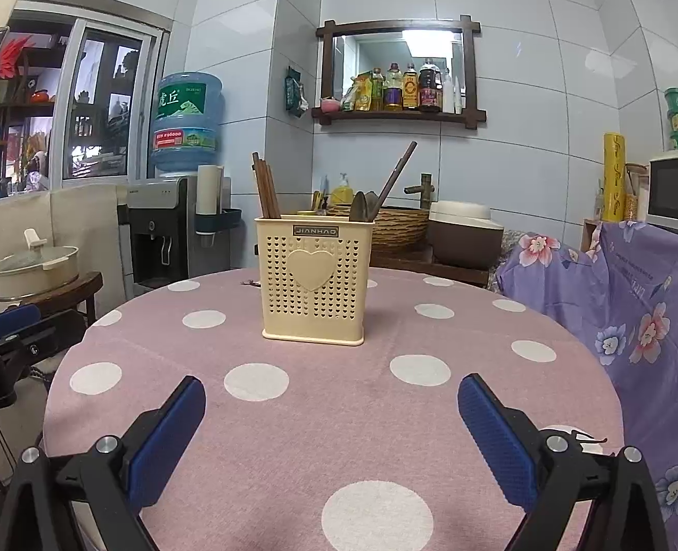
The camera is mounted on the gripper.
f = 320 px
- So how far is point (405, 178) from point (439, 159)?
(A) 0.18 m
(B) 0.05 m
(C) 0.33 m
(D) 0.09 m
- (A)
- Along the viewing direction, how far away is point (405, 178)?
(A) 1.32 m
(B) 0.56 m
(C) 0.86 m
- (A)
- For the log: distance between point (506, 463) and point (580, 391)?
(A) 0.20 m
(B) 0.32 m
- (B)
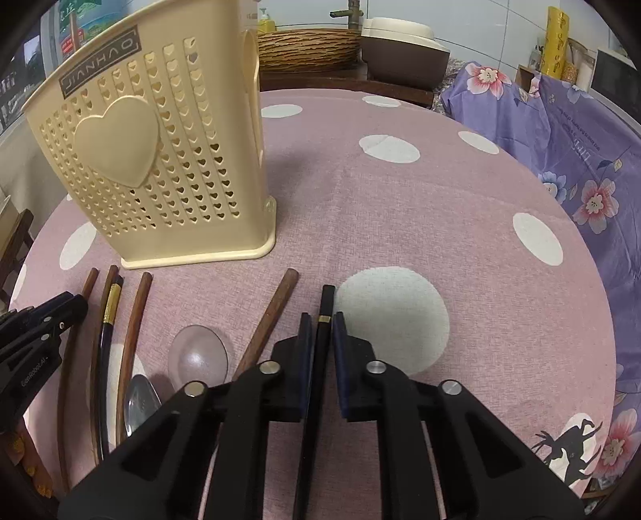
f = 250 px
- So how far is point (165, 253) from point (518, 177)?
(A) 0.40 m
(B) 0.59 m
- (A)
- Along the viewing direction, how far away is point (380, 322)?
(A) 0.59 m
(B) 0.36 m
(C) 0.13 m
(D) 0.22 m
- (C)
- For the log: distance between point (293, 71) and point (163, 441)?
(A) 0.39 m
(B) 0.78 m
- (B)
